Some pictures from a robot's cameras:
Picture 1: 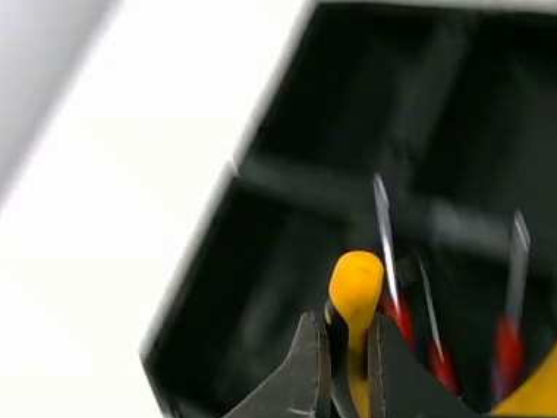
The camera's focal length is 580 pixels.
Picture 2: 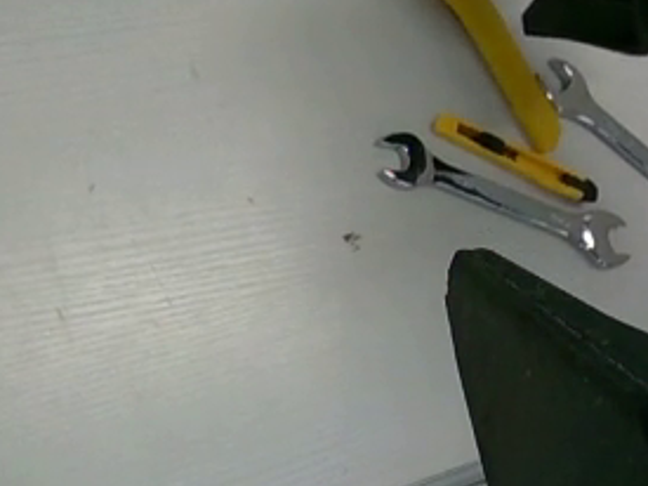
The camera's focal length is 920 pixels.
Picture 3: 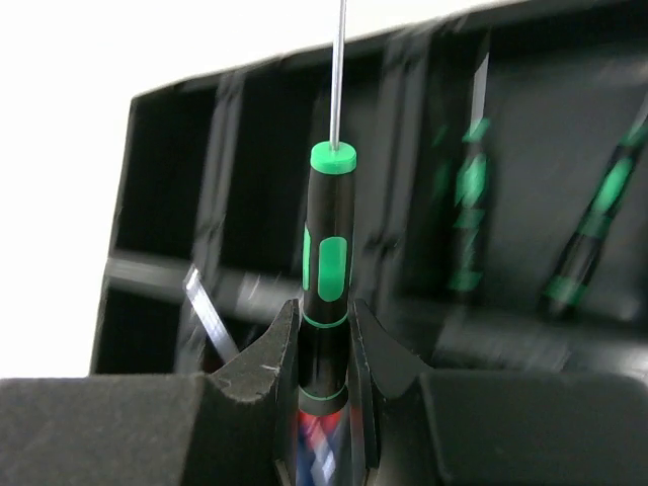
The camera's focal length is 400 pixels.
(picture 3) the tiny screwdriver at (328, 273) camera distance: 10.2 centimeters.
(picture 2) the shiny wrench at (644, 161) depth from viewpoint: 54.6 centimeters.
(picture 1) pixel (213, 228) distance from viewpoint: 39.0 centimeters.
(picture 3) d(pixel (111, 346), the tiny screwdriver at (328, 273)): 28.5 centimeters.
